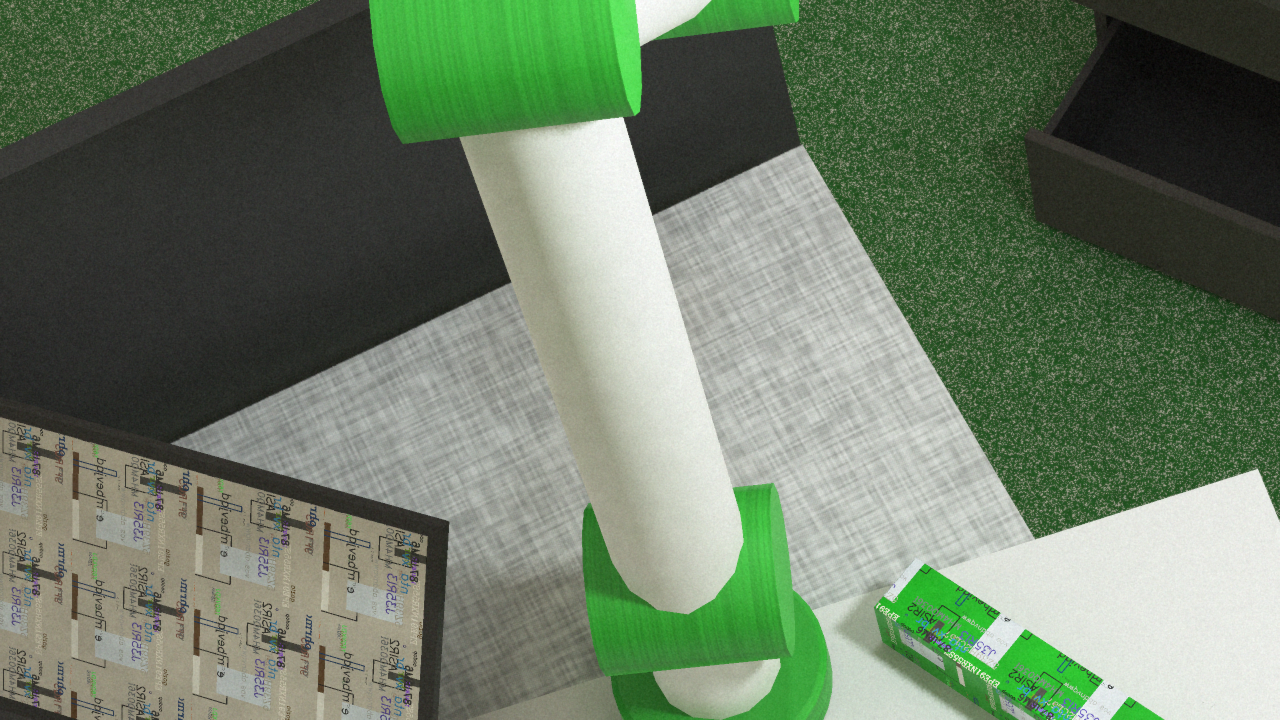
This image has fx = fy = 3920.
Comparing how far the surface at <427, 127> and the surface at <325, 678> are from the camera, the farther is the surface at <325, 678>.
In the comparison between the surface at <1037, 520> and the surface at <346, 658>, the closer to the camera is the surface at <346, 658>.
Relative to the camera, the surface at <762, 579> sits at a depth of 6.9 feet.
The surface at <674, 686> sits 7.3 feet from the camera.
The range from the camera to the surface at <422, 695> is 7.3 feet.
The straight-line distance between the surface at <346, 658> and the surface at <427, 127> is 1.9 feet.
